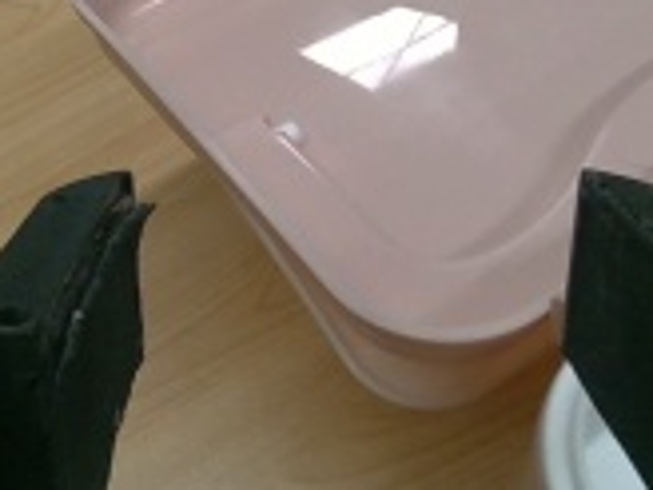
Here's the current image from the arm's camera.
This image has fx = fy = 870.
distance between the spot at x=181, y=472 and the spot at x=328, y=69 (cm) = 12.5
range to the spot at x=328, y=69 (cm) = 22.2
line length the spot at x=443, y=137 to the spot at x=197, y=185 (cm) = 12.3
